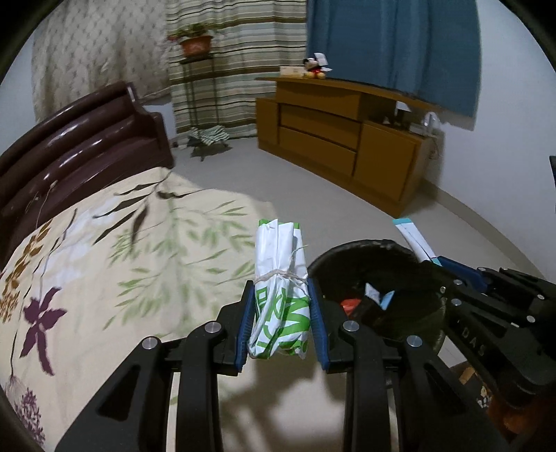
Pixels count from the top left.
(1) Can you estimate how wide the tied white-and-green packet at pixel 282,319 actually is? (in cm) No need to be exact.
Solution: 3 cm
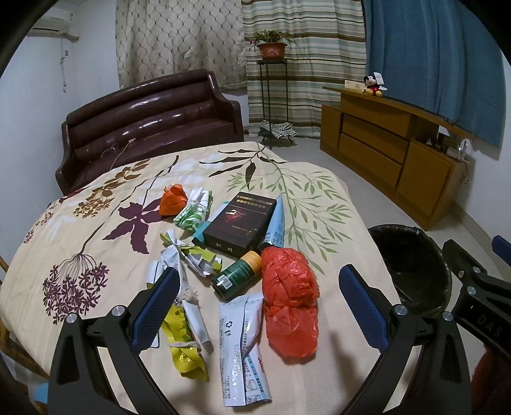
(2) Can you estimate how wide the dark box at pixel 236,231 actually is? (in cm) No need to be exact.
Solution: 6 cm
